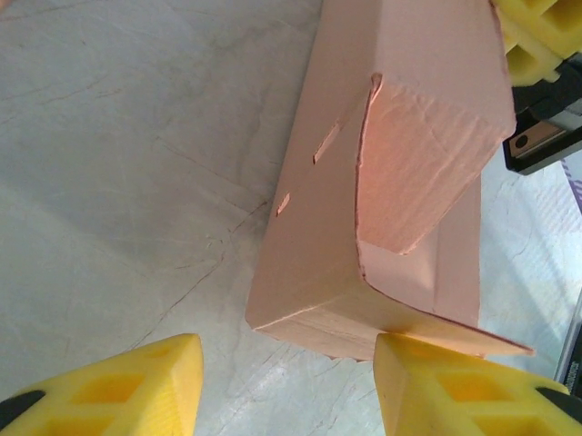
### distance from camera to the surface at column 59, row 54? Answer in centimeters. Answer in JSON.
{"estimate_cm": 13.5}

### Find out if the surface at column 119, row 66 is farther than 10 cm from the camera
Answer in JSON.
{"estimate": true}

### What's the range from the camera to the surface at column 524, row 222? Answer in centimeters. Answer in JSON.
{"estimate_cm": 37.0}

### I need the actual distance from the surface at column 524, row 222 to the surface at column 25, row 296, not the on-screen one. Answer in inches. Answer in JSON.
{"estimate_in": 16.6}

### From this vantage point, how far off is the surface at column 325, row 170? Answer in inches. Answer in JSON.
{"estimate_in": 3.8}

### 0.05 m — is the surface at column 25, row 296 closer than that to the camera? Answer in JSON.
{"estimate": false}

